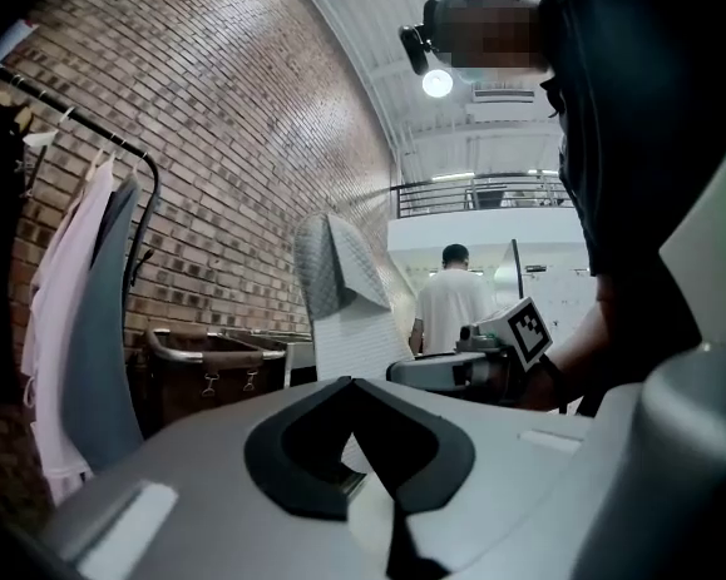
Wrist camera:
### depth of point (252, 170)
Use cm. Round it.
83 cm.

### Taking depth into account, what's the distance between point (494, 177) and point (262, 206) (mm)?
3962 mm.

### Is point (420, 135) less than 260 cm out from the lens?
No.

